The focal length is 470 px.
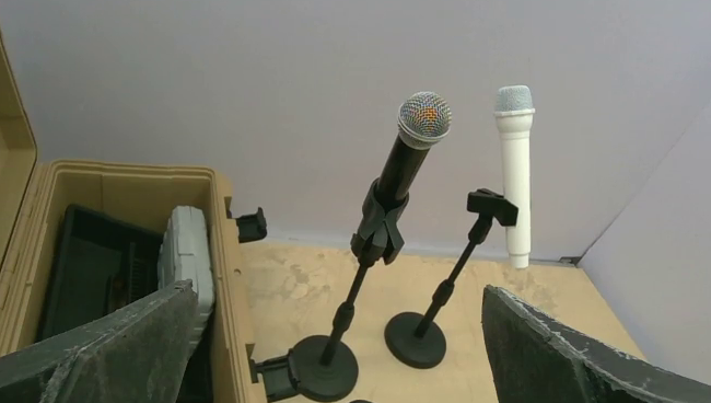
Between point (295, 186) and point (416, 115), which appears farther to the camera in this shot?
point (295, 186)

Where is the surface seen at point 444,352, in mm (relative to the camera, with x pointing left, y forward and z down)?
(-152, 788, 256)

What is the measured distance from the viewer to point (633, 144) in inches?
36.60

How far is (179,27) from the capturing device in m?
0.656

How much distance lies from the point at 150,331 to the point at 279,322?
0.673 metres

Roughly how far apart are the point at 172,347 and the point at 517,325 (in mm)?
90

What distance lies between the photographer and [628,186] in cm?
100.9

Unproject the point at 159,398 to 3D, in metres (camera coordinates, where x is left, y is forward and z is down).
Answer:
(0.049, 0.117, 0.049)

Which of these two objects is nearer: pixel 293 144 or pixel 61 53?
pixel 61 53

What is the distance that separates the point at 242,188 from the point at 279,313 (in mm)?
233

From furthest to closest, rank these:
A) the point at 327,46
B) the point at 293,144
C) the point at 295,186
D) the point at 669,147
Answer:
the point at 669,147 → the point at 295,186 → the point at 293,144 → the point at 327,46

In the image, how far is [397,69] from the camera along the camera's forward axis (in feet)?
2.446

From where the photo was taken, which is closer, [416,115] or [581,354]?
[581,354]

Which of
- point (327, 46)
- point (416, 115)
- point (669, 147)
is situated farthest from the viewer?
point (669, 147)

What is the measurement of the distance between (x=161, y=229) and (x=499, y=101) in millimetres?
536

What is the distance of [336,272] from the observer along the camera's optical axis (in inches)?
34.86

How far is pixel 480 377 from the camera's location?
0.774 metres

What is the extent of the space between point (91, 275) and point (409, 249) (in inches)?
23.45

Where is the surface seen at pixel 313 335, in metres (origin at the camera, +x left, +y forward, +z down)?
(0.066, 0.738, 0.212)

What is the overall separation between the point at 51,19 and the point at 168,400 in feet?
2.216

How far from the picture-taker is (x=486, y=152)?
0.883 m

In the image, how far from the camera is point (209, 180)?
2.372 ft

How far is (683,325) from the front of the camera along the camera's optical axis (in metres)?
0.891
